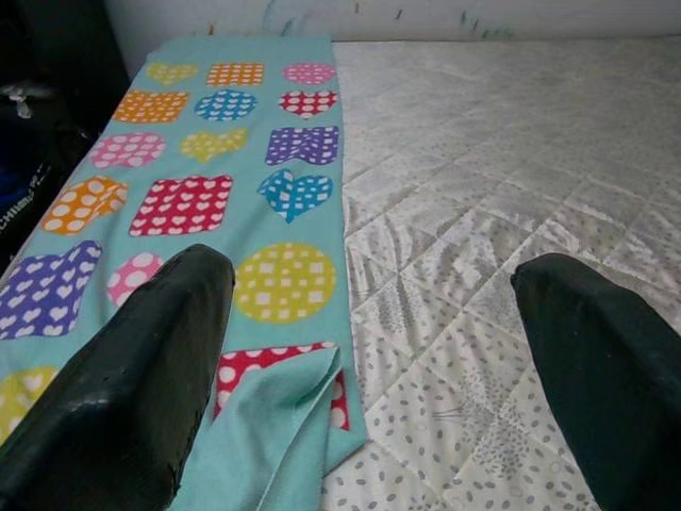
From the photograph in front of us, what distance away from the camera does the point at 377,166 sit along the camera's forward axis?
759mm

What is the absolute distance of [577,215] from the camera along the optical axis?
66.6 centimetres

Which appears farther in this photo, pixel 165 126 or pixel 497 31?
pixel 497 31

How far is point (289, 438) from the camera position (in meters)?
0.38

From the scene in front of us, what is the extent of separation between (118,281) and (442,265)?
1.404 feet

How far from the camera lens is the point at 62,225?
0.61 meters

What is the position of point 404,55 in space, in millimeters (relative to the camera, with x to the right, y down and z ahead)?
(168, -531, 1158)

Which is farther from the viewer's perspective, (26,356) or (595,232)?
(595,232)

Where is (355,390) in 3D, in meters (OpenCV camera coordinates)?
(0.013, 0.146, 0.447)

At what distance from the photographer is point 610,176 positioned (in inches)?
29.41

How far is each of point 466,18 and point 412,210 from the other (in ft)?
2.86

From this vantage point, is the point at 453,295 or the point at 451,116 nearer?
the point at 453,295

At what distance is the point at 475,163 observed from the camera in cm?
77.0

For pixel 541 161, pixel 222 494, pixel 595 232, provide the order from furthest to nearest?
1. pixel 541 161
2. pixel 595 232
3. pixel 222 494

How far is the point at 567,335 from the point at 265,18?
52.54 inches

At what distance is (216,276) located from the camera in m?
0.09

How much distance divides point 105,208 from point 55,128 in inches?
20.81

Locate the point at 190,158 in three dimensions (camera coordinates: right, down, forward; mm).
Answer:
(-272, -166, 760)

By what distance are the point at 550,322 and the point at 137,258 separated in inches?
23.22

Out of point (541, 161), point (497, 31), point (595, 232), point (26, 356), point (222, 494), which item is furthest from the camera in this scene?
point (497, 31)

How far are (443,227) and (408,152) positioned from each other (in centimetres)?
21.3

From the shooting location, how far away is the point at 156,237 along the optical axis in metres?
0.61

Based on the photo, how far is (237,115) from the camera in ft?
2.88
